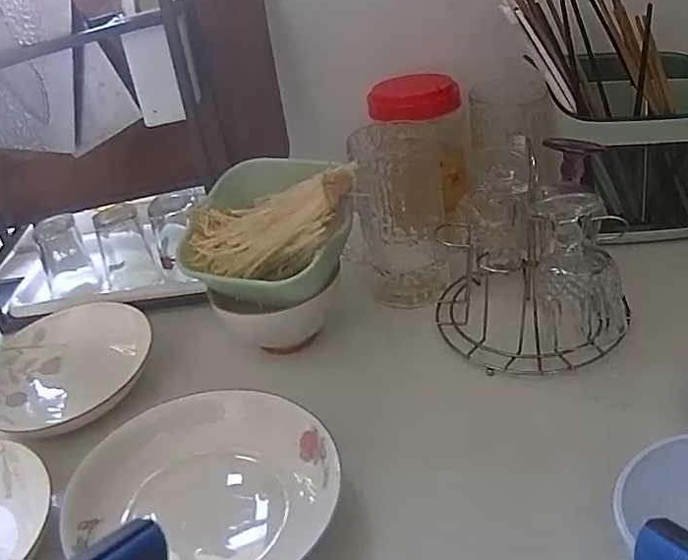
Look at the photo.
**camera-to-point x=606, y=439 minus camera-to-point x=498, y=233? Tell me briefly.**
About -0.130 meters.

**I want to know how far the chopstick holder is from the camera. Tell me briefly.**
Its depth is about 0.673 meters.

